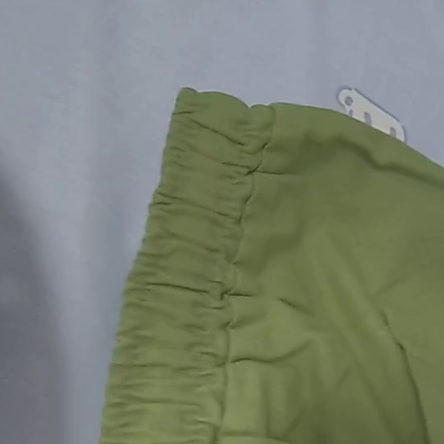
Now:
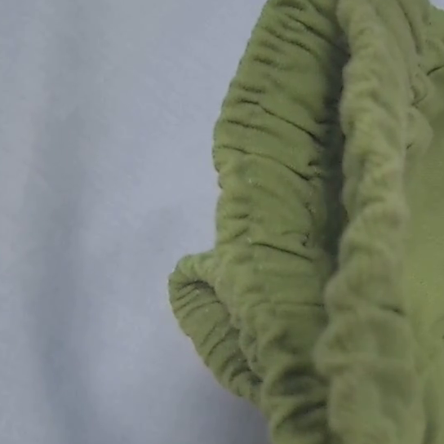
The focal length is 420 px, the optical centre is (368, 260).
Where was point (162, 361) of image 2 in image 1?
hidden
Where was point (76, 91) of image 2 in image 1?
[116, 135]
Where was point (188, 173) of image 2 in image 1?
hidden
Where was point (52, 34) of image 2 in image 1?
[94, 95]
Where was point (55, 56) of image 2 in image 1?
[98, 111]
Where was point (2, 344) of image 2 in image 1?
[76, 312]
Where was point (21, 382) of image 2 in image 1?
[90, 337]
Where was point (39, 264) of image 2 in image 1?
[101, 257]
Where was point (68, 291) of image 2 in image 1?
[122, 275]
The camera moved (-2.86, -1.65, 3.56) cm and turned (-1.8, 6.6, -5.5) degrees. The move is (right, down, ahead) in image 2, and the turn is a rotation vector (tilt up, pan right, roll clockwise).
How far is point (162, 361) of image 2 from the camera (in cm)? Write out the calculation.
Same point in image 1: hidden, so can't triangulate
Estimated depth ≈ 10.8 cm
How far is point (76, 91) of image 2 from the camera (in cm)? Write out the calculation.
Same point in image 1: (116, 135)
Lens distortion: too large to triangulate
Estimated depth ≈ 11.0 cm
